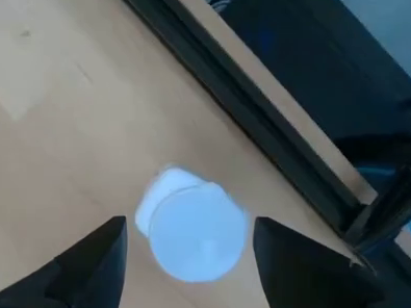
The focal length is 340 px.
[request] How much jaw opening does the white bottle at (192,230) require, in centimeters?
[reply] 5.2 centimeters, roughly.
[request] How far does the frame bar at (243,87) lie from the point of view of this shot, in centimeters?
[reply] Maybe 18.9 centimeters.
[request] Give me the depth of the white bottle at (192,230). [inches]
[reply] The camera is 5.3 inches from the white bottle at (192,230).
